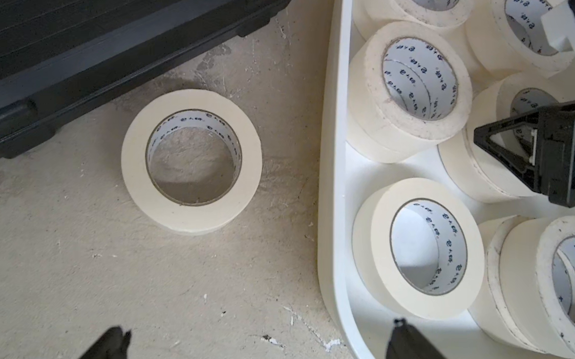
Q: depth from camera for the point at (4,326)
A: 25.1 cm
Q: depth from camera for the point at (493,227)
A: 35.9 cm
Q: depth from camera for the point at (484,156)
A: 36.0 cm
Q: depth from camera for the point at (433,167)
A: 39.4 cm
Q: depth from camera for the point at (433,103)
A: 35.9 cm
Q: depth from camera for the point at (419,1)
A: 41.6 cm
